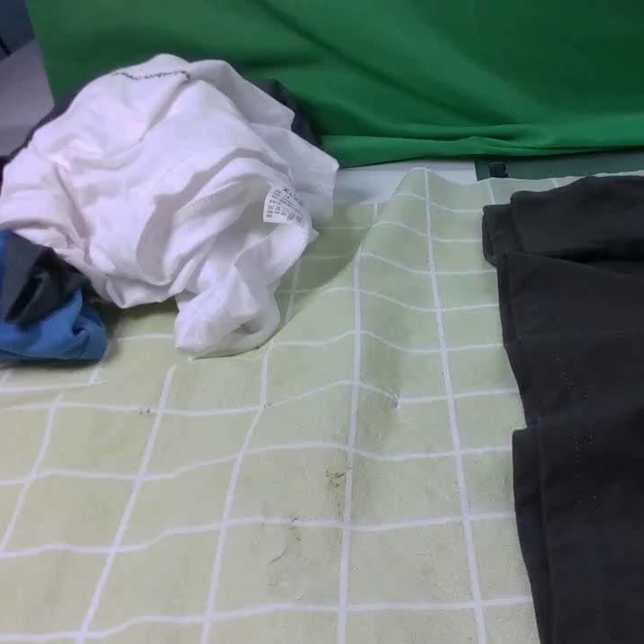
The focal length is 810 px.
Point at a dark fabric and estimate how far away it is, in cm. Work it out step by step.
Position in the image: (39, 284)
Edge pixels: (3, 314), (53, 252)
Span in the image = √((53 - 3)² + (314 - 252)²) = 80 px
Real span ≈ 4.1 cm
Distance = focal length × real span / span in the image = 810 × 4.1 / 80 = 41.5 cm
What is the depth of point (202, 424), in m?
0.365
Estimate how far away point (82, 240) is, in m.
0.444
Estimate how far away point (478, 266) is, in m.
0.481
